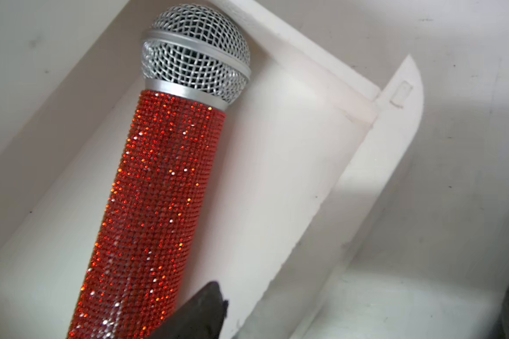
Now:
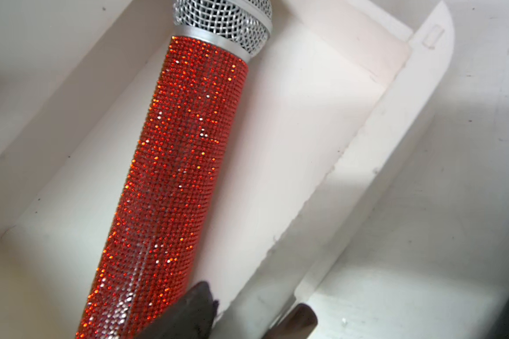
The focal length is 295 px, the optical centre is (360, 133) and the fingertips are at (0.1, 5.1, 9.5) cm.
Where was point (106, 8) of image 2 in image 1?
[49, 70]
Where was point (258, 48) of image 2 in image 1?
[237, 95]
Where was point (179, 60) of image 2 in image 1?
[151, 116]
